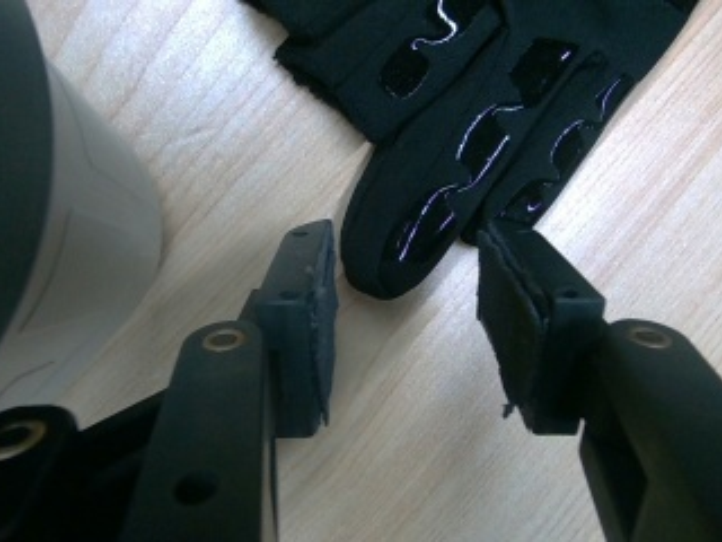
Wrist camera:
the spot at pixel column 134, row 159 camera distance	10.9 cm
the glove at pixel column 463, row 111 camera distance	12.1 cm
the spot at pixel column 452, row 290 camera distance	12.8 cm
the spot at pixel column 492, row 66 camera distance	12.1 cm
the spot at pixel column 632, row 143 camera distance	13.5 cm
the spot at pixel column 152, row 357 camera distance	12.0 cm
